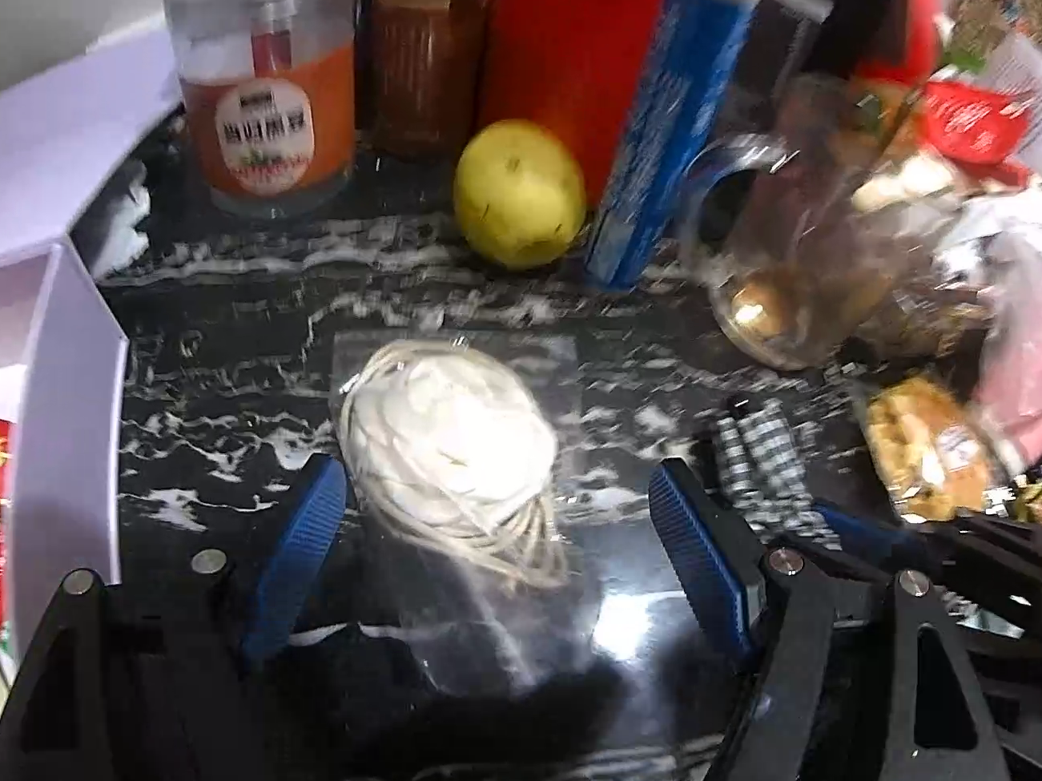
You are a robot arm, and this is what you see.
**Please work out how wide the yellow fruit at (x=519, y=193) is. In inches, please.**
2.0in

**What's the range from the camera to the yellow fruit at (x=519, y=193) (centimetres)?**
17.4cm

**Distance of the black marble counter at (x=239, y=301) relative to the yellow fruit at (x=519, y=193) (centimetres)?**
12.0cm

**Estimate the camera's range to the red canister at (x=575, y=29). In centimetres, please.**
16.4cm

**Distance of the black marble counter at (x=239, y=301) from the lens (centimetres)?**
18.2cm

